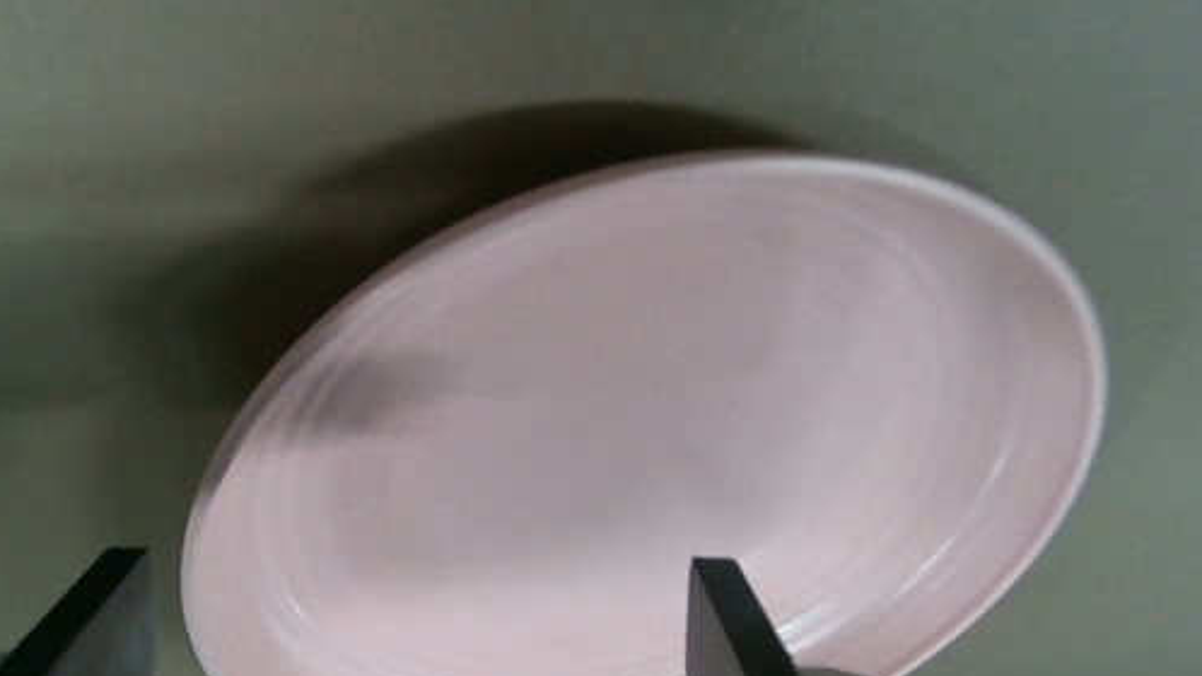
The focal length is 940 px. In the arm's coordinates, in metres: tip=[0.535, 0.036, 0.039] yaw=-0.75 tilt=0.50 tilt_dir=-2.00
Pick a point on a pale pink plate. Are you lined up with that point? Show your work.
Pale pink plate: at (807, 368)
Where the gripper would land: (399, 459)
Error right in the picture ~ 0.090 m
Error up in the picture ~ 0.009 m
Picture right, in the arm's axes = (cos(yaw), sin(yaw)) = (cos(-0.75), sin(-0.75)) = (0.732, -0.682)
Picture up, in the arm's axes = (-sin(yaw), cos(yaw)) = (0.682, 0.732)
Move = error right * picture right + error up * picture up = 0.090 * (0.732, -0.682) + 0.009 * (0.682, 0.732) = (0.072, -0.055) m
New position = tip + move = (0.535, 0.036) + (0.072, -0.055) = (0.607, -0.019) m
Distance to move = sqrt(0.072**2 + (-0.055)**2) = 0.091 m
Lined up (within 0.02 m)? 0.091 >= 0.02, so no
